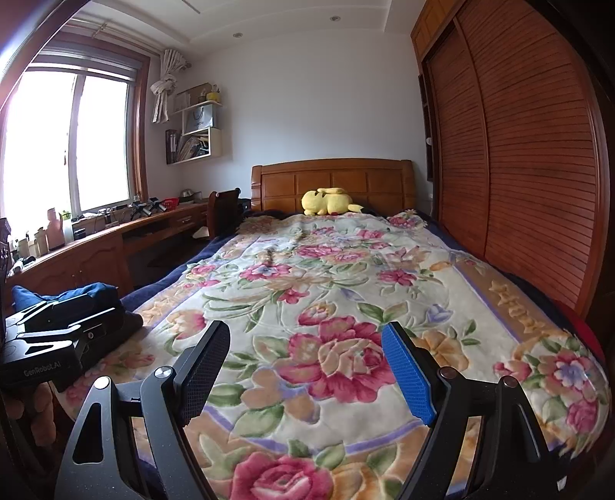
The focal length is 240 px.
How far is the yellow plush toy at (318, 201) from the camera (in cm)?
161.3
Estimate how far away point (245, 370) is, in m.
0.364
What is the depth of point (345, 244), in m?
1.080
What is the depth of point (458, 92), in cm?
87.4
